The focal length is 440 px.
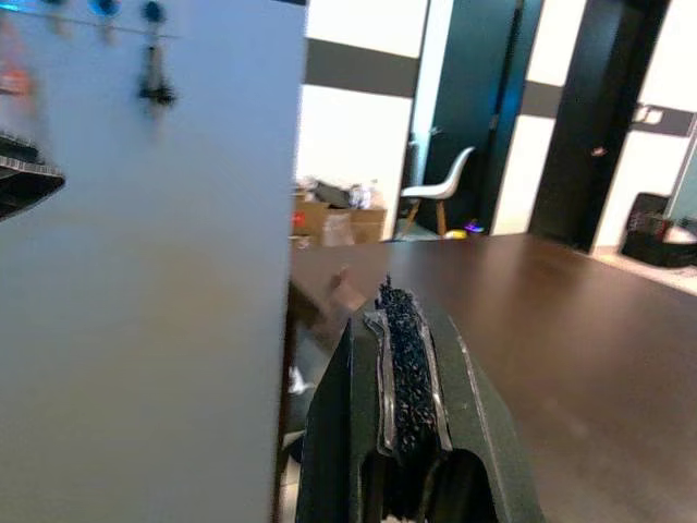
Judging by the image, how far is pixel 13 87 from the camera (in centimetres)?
37.6

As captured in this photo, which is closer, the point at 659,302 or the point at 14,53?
the point at 14,53

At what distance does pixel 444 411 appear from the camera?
71mm

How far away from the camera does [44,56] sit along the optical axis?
1.246ft

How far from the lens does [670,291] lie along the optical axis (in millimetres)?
813

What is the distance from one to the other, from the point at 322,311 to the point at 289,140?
0.678ft

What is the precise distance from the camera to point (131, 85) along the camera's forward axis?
41.6 centimetres

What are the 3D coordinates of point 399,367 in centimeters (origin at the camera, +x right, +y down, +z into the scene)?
(0.9, 1.9, 7.9)

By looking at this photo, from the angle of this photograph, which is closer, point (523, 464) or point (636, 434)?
point (523, 464)

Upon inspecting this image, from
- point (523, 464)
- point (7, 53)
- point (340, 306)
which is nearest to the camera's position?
point (523, 464)

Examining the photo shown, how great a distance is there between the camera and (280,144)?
498 mm

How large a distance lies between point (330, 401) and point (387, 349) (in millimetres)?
15

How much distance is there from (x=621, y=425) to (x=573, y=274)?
48.3 centimetres

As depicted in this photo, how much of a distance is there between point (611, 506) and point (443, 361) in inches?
12.78

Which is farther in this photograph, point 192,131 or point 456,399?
point 192,131

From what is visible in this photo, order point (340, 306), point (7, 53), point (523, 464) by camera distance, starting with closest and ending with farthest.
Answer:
1. point (523, 464)
2. point (7, 53)
3. point (340, 306)

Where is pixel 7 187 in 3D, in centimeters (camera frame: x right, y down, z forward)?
(-11.5, -2.4, 14.7)

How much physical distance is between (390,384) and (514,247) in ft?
2.977

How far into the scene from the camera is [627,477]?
0.338 meters

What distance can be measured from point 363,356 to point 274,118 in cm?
44.7

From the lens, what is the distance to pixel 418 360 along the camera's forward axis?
80mm

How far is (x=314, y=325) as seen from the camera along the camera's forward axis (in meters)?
0.518

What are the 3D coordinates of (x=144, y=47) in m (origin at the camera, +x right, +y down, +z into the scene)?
(-0.192, -0.197, 0.410)
